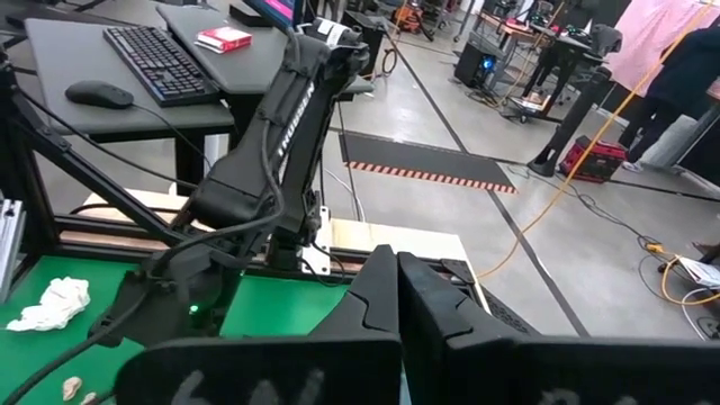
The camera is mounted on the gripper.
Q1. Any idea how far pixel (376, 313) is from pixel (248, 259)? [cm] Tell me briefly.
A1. The vector from pixel (376, 313) to pixel (248, 259) has a length of 31.1 centimeters.

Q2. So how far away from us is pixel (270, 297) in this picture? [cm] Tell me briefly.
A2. From the viewpoint of this photo, pixel (270, 297) is 60.3 centimeters away.

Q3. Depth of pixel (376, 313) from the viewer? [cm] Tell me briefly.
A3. Pixel (376, 313) appears at a camera distance of 6.8 centimeters.

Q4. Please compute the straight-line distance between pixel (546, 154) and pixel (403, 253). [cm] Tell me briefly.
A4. distance from pixel (546, 154) to pixel (403, 253) is roughly 362.7 centimeters

